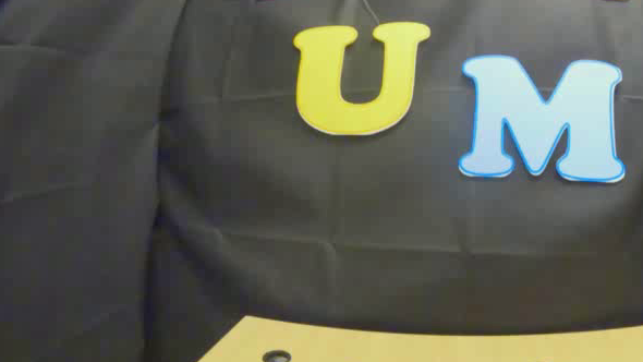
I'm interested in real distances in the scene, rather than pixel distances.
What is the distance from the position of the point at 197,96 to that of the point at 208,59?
0.402 ft

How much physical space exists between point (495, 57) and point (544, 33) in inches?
5.39

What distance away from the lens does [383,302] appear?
73.0cm

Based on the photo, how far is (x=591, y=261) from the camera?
555mm

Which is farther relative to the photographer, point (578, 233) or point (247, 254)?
point (247, 254)

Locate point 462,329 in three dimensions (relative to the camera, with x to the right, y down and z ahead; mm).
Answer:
(294, 378, 662)

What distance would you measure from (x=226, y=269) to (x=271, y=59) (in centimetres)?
61.3

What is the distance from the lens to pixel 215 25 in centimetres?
92.9

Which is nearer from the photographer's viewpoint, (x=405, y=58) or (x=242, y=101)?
(x=405, y=58)

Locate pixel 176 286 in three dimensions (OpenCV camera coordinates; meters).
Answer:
(-0.482, 0.338, 0.989)

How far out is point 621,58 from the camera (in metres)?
0.506

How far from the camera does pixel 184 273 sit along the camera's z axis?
3.206ft

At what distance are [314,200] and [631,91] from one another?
76.1 centimetres

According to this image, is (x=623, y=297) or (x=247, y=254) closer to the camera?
(x=623, y=297)

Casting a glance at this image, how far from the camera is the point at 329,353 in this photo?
0.592 meters

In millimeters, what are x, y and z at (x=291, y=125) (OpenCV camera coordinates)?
(-75, -143, 808)

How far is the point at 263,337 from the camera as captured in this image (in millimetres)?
664

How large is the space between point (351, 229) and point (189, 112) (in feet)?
1.953

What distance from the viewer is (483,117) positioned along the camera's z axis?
638mm

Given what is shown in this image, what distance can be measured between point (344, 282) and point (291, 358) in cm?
24.6

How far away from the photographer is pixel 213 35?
0.928m
